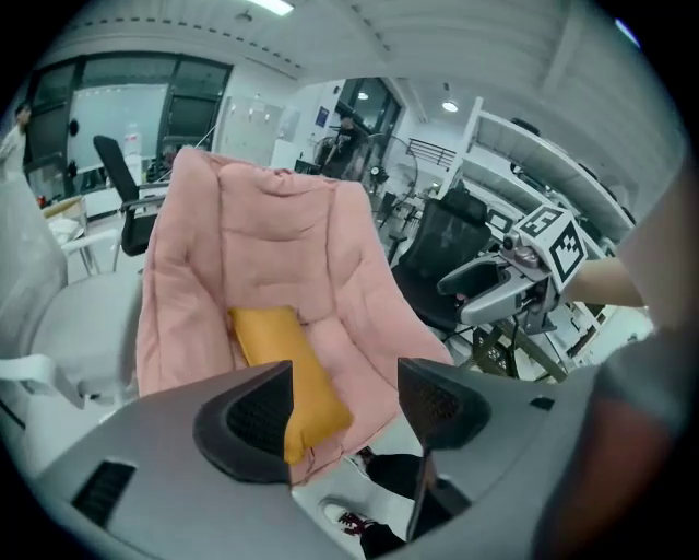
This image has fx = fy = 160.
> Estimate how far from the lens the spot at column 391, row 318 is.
Close to 42.9cm.
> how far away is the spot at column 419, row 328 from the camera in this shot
About 41.0cm from the camera.
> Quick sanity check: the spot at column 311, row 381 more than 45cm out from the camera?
no
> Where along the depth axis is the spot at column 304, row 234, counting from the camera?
Maybe 52.6cm.
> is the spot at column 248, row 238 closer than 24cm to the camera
no
